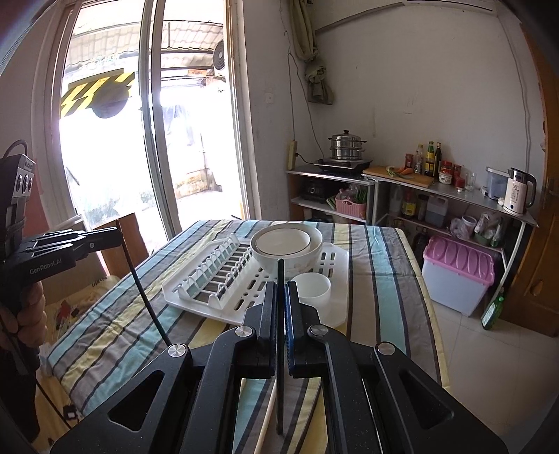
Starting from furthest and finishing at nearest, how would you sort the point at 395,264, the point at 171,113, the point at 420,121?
the point at 171,113
the point at 420,121
the point at 395,264

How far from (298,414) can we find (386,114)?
182.4 cm

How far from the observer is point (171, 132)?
8.199ft

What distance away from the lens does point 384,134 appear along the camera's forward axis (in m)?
1.418

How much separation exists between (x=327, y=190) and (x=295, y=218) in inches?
16.27

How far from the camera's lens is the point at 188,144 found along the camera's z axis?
2.777 metres

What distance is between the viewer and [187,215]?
9.474 feet

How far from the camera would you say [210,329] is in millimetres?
344

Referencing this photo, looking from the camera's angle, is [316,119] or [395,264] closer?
[395,264]

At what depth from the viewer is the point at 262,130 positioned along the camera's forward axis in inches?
56.12

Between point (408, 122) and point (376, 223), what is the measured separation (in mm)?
835

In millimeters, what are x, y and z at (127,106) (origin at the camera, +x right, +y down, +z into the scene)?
(-892, -759, 872)

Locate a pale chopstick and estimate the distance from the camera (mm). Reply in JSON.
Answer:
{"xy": [267, 419], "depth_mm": 198}

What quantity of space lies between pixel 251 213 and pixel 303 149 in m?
0.700

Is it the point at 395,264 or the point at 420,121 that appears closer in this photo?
the point at 395,264

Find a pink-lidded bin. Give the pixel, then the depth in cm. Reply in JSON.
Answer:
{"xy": [458, 272], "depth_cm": 90.6}

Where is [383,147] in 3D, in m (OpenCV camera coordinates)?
(0.839, -0.691, 1.471)

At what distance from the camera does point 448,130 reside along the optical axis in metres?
1.020

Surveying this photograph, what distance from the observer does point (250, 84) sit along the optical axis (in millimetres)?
1230
